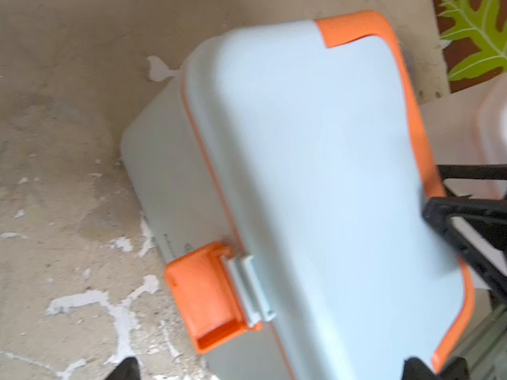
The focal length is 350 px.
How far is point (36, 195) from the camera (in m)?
0.224
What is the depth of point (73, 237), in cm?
23.4
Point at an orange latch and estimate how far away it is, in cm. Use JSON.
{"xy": [197, 278], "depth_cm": 16.7}
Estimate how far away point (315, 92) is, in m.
0.174
